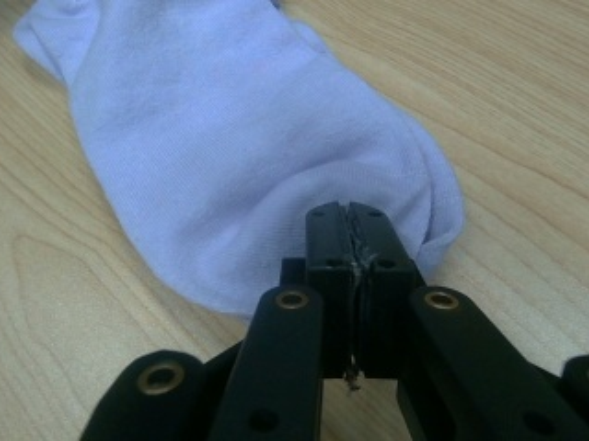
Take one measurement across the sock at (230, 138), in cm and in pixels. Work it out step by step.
Actual span ≈ 7.7 cm
Edges: (112, 205), (349, 72)
Apparent span = √((349 − 112)² + (205 − 72)²) = 272 px
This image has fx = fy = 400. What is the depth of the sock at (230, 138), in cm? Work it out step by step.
Distance = focal length × actual span / apparent span = 400 × 7.7 / 272 = 11.3 cm
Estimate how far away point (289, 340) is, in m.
0.06
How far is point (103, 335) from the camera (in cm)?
11.0
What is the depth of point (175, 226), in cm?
9.4
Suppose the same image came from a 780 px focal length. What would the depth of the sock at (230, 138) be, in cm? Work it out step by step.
Distance = focal length × actual span / apparent span = 780 × 7.7 / 272 = 22.1 cm
